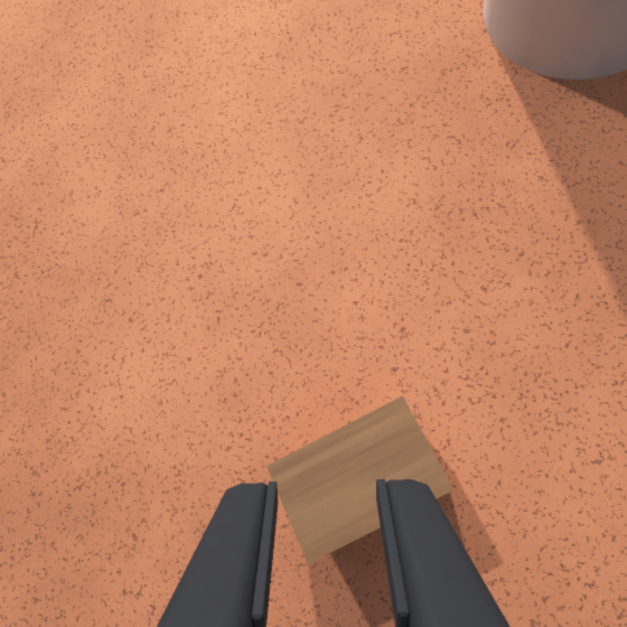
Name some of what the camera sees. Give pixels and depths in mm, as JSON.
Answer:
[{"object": "block", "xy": [347, 476], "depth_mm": 155}]

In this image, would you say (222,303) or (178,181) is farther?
(178,181)

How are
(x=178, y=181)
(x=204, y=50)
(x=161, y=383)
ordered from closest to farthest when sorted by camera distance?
(x=161, y=383) → (x=178, y=181) → (x=204, y=50)

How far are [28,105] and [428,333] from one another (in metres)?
0.223

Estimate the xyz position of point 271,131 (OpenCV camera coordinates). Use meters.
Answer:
(-0.018, -0.078, 0.240)

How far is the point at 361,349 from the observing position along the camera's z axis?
202 mm

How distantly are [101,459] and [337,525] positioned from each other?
0.103 meters

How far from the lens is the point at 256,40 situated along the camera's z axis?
0.846 ft

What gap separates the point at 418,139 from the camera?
0.225 meters

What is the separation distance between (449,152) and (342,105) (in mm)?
51

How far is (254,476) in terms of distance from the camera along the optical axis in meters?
0.195

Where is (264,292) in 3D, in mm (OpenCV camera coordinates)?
(-19, -8, 217)

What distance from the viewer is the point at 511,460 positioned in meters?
0.181

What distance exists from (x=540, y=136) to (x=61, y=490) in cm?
22.5

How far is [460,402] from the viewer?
0.189 m

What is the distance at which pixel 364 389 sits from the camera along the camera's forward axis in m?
0.197

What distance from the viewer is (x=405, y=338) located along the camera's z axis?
7.88 inches

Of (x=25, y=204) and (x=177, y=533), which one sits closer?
(x=177, y=533)
